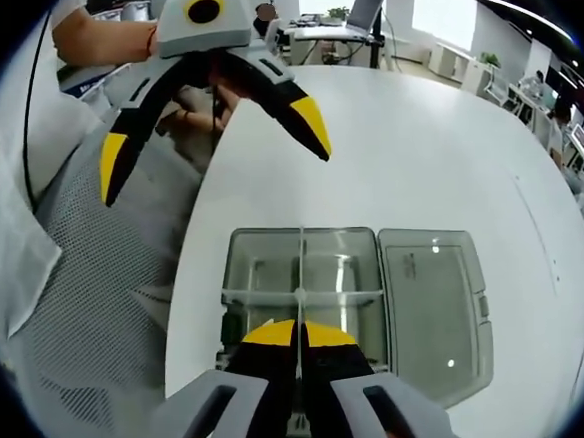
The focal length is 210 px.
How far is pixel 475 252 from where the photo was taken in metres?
0.149

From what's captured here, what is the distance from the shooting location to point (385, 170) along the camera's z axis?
0.257m

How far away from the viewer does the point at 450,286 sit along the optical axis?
0.471ft

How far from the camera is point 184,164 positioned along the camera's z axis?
0.254 m

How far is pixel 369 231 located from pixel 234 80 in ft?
0.572

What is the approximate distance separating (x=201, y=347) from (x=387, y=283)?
0.567 ft

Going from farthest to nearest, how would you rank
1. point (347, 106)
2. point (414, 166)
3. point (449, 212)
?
point (347, 106) > point (414, 166) > point (449, 212)

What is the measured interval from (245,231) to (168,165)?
157 mm

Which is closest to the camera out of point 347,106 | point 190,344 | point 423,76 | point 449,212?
point 190,344

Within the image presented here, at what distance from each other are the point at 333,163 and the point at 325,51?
342.0 centimetres

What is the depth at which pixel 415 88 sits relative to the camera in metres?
0.442

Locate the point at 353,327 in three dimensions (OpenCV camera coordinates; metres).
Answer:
(0.052, 0.092, 0.158)

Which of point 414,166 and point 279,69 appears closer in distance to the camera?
point 279,69

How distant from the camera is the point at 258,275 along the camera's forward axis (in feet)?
0.625

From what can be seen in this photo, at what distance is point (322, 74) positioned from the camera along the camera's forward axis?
481 millimetres

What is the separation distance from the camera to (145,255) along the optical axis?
18.9 cm

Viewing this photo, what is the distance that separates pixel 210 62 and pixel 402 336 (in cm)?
28.0

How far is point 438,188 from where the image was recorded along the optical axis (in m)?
0.235

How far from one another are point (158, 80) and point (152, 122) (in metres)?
0.034

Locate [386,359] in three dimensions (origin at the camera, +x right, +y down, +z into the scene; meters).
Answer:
(0.063, 0.094, 0.109)

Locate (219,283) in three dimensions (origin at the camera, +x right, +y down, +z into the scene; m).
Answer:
(-0.071, 0.062, 0.190)

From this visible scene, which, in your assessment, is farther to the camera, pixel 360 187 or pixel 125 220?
pixel 360 187

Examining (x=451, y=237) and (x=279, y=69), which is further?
(x=451, y=237)
